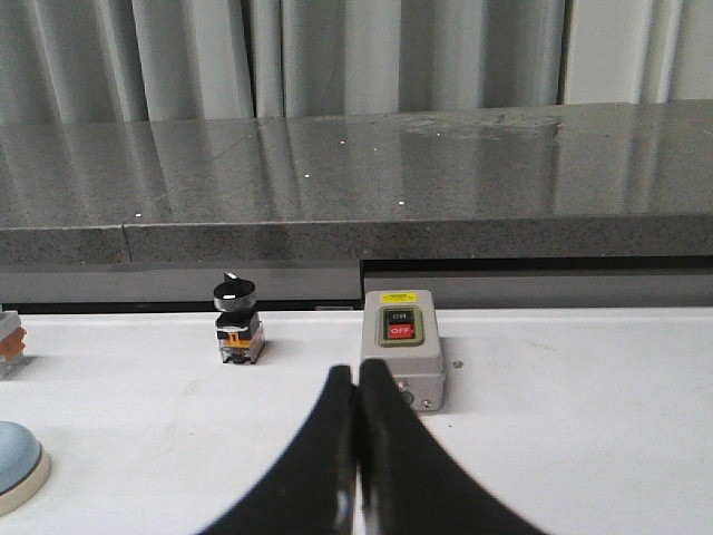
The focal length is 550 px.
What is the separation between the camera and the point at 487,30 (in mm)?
1020

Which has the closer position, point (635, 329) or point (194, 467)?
point (194, 467)

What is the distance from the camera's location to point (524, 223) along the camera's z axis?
0.483 meters

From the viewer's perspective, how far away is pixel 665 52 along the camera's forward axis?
0.970 metres

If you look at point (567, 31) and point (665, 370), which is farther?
point (567, 31)

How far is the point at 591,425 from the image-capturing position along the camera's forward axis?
1.238ft

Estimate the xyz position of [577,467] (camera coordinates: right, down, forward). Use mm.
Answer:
(140, 132, 344)

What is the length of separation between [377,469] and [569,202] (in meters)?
0.489

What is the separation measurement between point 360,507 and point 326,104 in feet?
3.591

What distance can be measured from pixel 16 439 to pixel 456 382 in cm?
30.4

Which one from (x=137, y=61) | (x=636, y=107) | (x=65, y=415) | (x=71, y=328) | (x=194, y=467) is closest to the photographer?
(x=194, y=467)

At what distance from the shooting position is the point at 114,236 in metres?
0.522

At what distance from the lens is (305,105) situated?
1.104 meters

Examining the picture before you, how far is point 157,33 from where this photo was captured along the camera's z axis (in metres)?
1.063

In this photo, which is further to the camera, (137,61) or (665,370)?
(137,61)

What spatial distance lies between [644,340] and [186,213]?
17.07 inches

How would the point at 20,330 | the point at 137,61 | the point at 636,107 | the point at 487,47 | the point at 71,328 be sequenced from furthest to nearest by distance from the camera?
the point at 137,61
the point at 487,47
the point at 636,107
the point at 71,328
the point at 20,330

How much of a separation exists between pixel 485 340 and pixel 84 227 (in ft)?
1.261

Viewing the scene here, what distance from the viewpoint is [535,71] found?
104.5 cm

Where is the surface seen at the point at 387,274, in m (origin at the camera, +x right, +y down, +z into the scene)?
(0.033, 0.020, 0.531)

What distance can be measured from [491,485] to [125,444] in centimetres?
24.8

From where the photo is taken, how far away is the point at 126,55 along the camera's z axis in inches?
42.68

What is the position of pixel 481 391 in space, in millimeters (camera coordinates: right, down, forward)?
(97, 104, 416)
